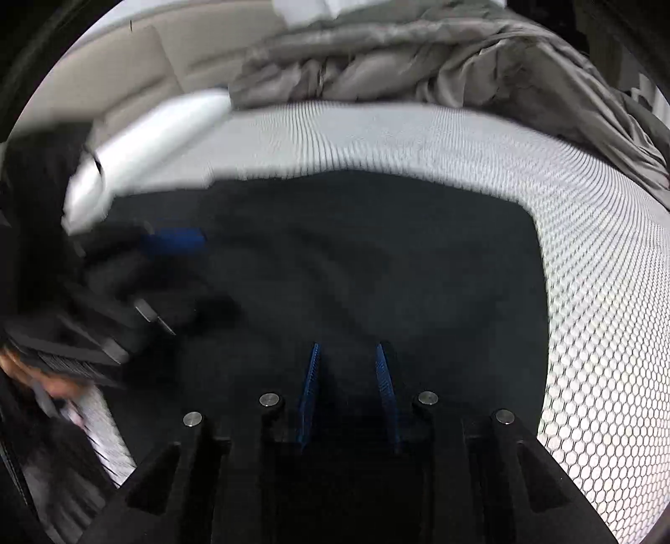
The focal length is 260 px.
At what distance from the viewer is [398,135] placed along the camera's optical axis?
365mm

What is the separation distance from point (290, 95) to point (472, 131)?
0.47 m

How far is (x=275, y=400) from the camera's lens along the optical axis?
7.6 centimetres

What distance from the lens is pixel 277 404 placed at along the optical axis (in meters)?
0.07

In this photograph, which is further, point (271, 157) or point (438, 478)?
point (271, 157)

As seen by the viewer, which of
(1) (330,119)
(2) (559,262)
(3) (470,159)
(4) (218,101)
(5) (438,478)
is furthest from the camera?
(4) (218,101)

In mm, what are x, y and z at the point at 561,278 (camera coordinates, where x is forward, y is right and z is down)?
(166, 194, -5)

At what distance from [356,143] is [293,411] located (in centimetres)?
39.0

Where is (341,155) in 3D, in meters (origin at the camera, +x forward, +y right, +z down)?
(0.343, -0.002, -0.189)

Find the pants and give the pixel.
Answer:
(377,260)

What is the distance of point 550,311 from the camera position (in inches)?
5.94

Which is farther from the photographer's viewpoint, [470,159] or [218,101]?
[218,101]

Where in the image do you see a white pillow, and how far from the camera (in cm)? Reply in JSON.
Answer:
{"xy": [146, 137], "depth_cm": 46.3}

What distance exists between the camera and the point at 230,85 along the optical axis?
53.1cm

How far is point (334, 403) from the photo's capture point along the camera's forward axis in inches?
4.70

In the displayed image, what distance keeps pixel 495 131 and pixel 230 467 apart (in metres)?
0.57

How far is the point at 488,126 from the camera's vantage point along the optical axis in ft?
1.26

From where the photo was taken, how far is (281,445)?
61 mm

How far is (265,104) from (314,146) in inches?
15.75
